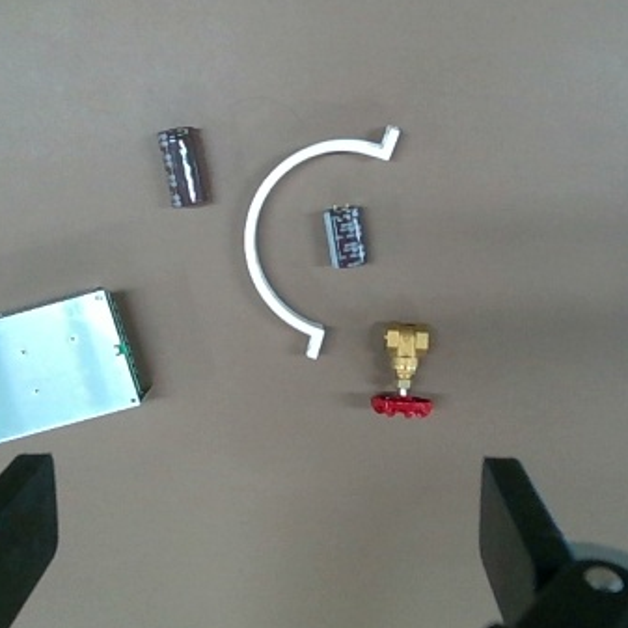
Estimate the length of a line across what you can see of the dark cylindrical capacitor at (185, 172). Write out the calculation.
True size: about 6.2 cm
Endpoints: (177, 129), (192, 206)
Apparent size = sqrt((192 - 177)^2 + (206 - 129)^2) = 78 px
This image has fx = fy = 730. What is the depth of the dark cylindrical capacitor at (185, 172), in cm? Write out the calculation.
Depth = focal length * true size / apparent size = 730 * 6.2 / 78 = 58.0 cm
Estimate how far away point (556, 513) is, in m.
0.634
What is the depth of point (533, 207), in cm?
60.3
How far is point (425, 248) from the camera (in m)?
0.606
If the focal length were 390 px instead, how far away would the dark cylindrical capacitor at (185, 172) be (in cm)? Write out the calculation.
Depth = focal length * true size / apparent size = 390 * 6.2 / 78 = 31.0 cm
